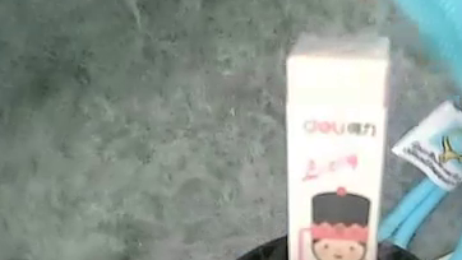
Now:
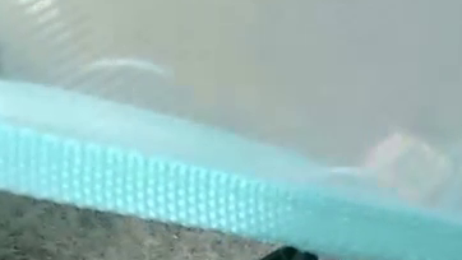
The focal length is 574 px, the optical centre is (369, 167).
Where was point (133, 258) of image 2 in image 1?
[175, 115]
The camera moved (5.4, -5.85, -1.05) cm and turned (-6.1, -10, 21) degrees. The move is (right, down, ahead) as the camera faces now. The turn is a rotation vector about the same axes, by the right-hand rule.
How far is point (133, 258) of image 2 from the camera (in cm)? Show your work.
In image 1: (175, 115)
Lens distortion: small
Without the rotation = (175, 115) rotated by (6.1, 10, -21) degrees = (262, 111)
Parallax in y = 111 - 258 = -147 px
Pixels from centre = 111 - 167 = -56 px
Depth = (focal length · move down - pixels from centre · move ahead) / parallax = (574 · (-5.85) - (-56) · (-1.05)) / (-147) = (-3357.9 - 58.8) / (-147) = -3416.7 / (-147) = 23.2 cm
